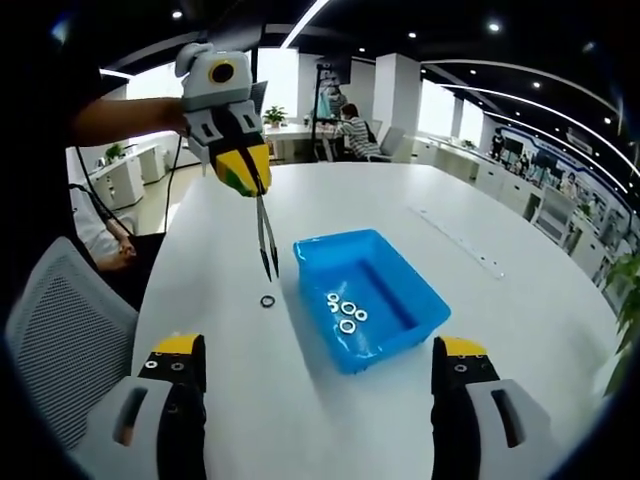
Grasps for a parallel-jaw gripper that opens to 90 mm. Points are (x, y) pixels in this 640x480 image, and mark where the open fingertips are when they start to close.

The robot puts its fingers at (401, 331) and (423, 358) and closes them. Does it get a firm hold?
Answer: Yes

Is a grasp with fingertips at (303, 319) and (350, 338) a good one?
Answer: No

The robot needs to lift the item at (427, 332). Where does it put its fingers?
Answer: [[303, 340], [346, 318]]

